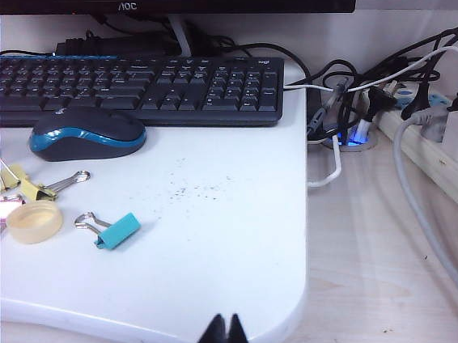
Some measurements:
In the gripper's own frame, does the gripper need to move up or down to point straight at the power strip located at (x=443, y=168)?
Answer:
Down.
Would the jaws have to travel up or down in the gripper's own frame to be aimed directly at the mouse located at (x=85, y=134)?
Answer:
Down.
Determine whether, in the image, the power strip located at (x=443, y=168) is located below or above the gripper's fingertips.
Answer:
Above.
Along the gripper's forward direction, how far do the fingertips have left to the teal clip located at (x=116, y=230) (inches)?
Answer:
4.7 in.
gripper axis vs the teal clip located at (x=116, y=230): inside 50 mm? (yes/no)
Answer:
No.
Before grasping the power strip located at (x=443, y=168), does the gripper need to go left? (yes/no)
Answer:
No.
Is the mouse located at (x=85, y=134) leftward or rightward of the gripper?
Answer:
Left.
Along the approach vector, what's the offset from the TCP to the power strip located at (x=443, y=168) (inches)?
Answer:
10.3 in.
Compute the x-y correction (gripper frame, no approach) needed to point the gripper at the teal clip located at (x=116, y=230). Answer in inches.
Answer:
3.4 in to the left, 2.8 in down.
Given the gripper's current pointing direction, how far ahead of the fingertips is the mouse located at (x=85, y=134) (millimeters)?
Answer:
222 mm.
